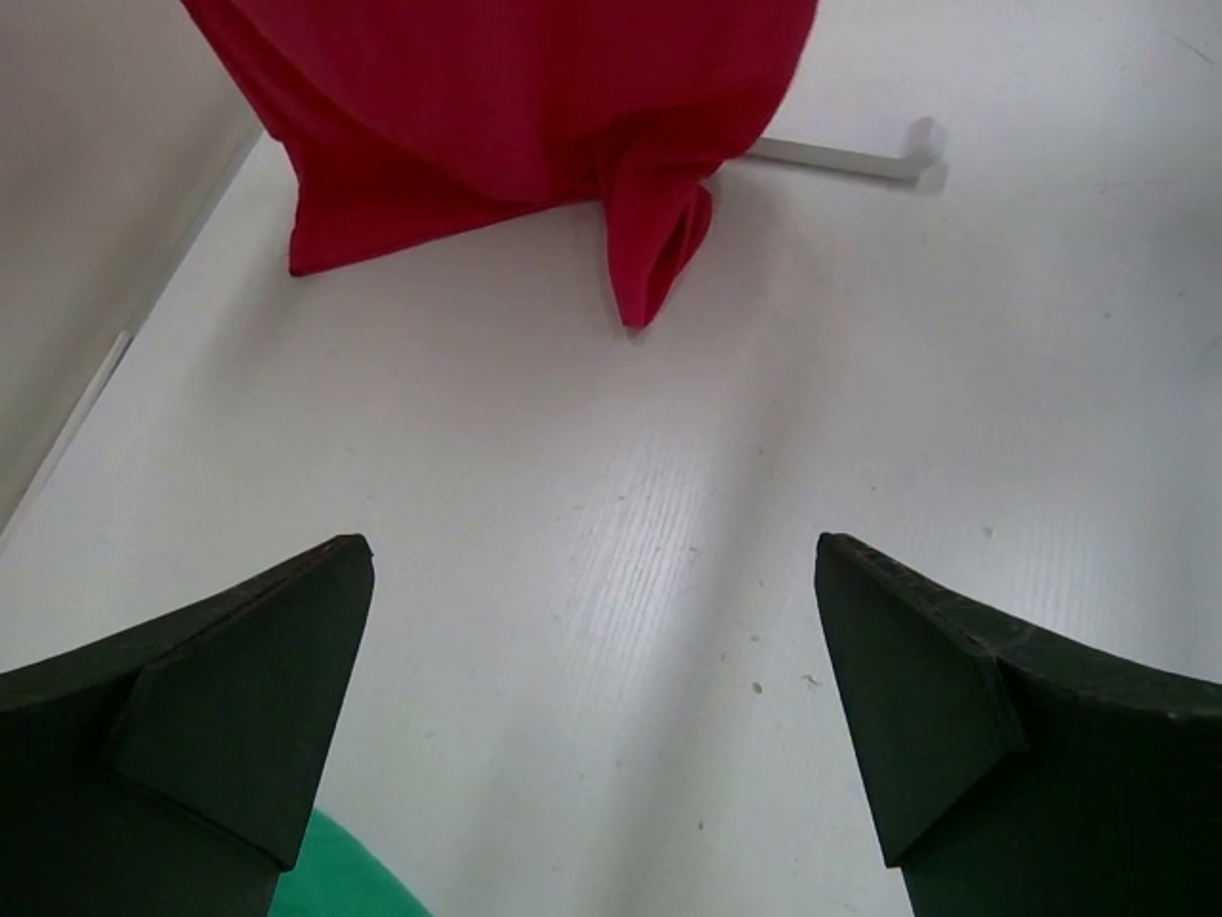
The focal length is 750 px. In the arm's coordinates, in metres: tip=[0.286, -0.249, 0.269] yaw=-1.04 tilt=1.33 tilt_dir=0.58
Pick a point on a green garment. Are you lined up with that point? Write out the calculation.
Green garment: at (337, 879)
Where the gripper would land if it went straight down: (704, 712)
Gap right in the picture ≈ -0.186 m
Gap up in the picture ≈ -0.076 m
Picture right, in the arm's axes = (cos(yaw), sin(yaw)) = (cos(-1.04), sin(-1.04)) = (0.506, -0.862)
Picture up, in the arm's axes = (-sin(yaw), cos(yaw)) = (0.862, 0.506)
Move = gap right × picture right + gap up × picture up = -0.186 × (0.506, -0.862) + (-0.076) × (0.862, 0.506) = (-0.160, 0.122) m
New position = tip + move = (0.286, -0.249) + (-0.160, 0.122) = (0.126, -0.127) m
Length of the move = √((-0.160)² + 0.122²) = 0.201 m
Lined up (within 0.02 m)? 0.201 ≥ 0.02, so no
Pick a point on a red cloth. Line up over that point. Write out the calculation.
Red cloth: at (430, 119)
Where the gripper would land if it went straight down: (704, 712)
Gap right in the picture ≈ -0.133 m
Gap up in the picture ≈ 0.324 m
Picture right, in the arm's axes = (cos(yaw), sin(yaw)) = (cos(-1.04), sin(-1.04)) = (0.506, -0.862)
Picture up, in the arm's axes = (-sin(yaw), cos(yaw)) = (0.862, 0.506)
Move = gap right × picture right + gap up × picture up = -0.133 × (0.506, -0.862) + 0.324 × (0.862, 0.506) = (0.212, 0.279) m
New position = tip + move = (0.286, -0.249) + (0.212, 0.279) = (0.498, 0.030) m
Length of the move = √(0.212² + 0.279²) = 0.350 m
Lined up to begin with (within 0.02 m)? 0.350 ≥ 0.02, so no
